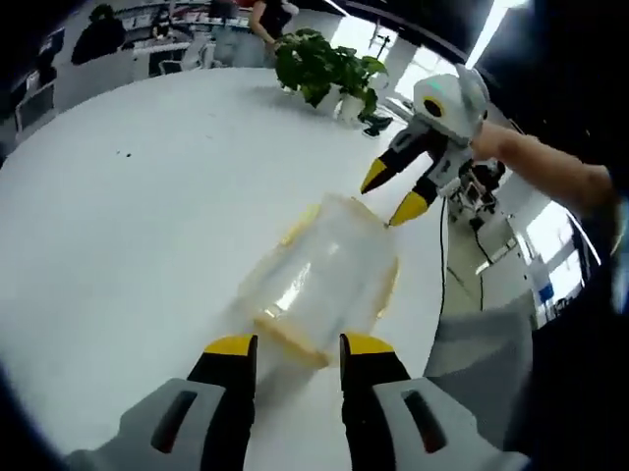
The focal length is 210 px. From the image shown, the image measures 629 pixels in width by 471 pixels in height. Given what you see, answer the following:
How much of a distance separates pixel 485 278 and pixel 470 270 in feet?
1.443

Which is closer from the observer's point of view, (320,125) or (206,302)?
(206,302)

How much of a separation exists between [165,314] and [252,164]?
0.880 ft

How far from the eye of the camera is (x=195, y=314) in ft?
0.567

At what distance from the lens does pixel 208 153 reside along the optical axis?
310 millimetres

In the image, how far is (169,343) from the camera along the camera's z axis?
0.144 m

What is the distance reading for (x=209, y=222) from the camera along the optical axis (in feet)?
0.782

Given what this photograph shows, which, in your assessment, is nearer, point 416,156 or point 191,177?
point 416,156

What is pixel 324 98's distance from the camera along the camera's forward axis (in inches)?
21.73

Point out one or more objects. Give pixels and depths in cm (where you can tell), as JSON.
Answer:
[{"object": "white table", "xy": [138, 216], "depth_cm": 19.8}, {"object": "container", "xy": [324, 280]}]

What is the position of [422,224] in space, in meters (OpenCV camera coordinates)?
(0.275, -0.033, 0.448)

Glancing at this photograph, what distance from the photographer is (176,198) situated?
23.7 centimetres

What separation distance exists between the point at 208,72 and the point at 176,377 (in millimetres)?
1055

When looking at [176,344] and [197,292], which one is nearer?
[176,344]

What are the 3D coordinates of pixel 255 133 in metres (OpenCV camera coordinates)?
(-0.113, -0.221, 0.395)

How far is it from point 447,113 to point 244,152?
0.325 metres

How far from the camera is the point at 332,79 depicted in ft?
1.517

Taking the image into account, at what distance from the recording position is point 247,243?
0.243 metres
